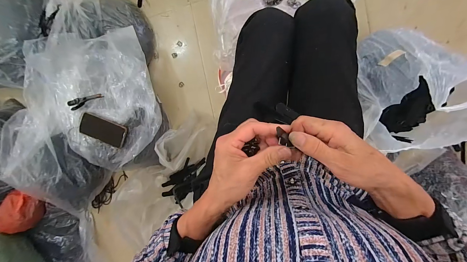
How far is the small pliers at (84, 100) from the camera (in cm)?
69.2
